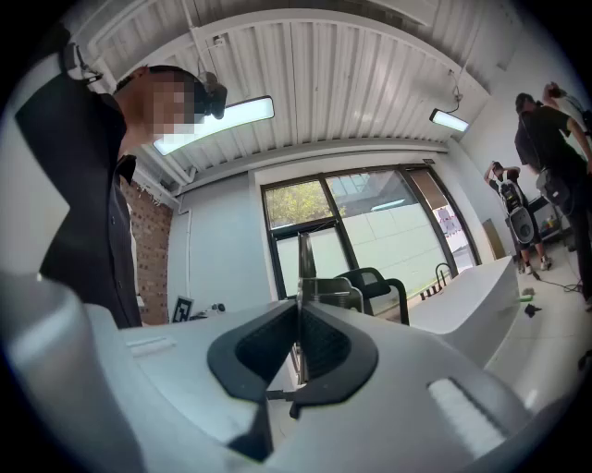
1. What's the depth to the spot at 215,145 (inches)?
59.3 in, roughly.
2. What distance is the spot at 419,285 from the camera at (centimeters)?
Estimated at 148.4 cm.
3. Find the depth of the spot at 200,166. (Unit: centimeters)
170.9 cm or so.
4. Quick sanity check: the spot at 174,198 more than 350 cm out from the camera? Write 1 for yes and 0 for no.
0
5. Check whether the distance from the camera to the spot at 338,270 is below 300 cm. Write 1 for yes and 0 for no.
1
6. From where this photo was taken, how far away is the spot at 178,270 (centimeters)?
Maybe 135.3 cm.
